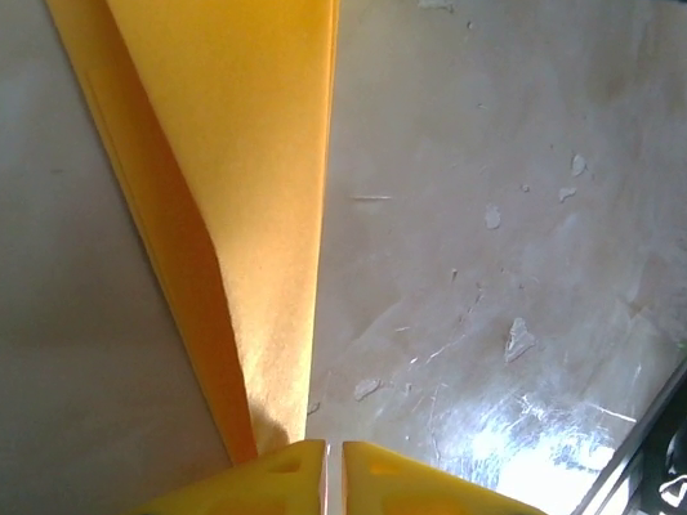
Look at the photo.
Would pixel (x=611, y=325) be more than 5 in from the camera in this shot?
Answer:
Yes
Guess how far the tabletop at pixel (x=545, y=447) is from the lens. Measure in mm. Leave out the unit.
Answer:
179
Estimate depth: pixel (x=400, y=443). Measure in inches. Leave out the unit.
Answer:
5
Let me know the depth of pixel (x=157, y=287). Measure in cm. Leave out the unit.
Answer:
7
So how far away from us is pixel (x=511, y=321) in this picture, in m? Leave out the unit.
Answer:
0.15
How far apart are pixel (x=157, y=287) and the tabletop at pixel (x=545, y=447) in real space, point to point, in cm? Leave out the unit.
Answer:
16
